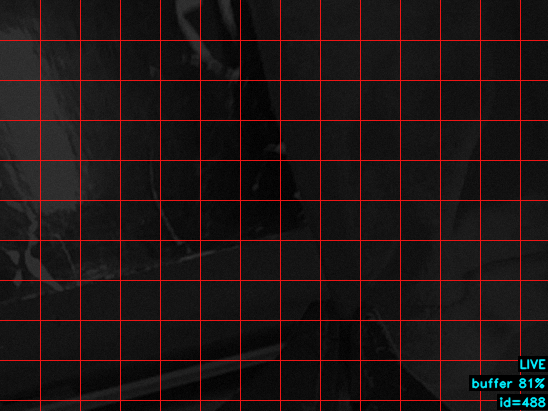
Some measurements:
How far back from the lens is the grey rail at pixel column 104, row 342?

20.2 cm, roughly.

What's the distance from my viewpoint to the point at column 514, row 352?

The point at column 514, row 352 sits about 21.1 cm away.

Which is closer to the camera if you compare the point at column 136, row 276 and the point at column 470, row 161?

The point at column 470, row 161 is nearer.

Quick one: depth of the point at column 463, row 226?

Approximately 16.8 cm.

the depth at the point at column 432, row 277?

I'd say 16.2 cm.

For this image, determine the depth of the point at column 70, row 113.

The depth is 18.4 cm.

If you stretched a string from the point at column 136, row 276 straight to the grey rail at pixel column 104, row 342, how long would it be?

Estimated: 2.2 cm.

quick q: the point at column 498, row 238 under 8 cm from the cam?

No.

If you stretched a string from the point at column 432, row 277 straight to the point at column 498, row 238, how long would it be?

Best guess: 2.2 cm.

